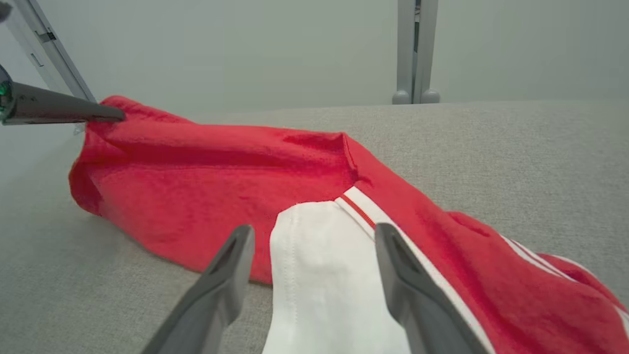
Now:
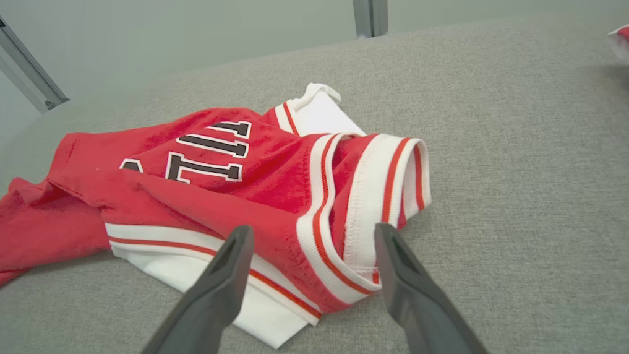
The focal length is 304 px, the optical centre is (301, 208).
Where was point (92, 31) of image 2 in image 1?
[138, 55]
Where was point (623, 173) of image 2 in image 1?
out of view
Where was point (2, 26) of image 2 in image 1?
[52, 39]
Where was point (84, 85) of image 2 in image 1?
hidden
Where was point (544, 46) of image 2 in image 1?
[617, 149]
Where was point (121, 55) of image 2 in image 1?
[162, 80]
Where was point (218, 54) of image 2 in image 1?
[255, 91]
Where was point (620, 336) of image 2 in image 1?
out of view
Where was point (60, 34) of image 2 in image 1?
[107, 54]
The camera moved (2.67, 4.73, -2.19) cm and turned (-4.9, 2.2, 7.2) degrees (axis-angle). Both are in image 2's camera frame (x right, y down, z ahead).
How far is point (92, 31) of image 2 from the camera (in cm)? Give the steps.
Match in image 1: (138, 55)
Lens distortion: too large to triangulate
Depth by eye ≈ 81.9 cm
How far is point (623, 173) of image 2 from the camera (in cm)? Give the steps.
Match in image 1: out of view, so can't triangulate
Depth by eye ≈ 17.7 cm
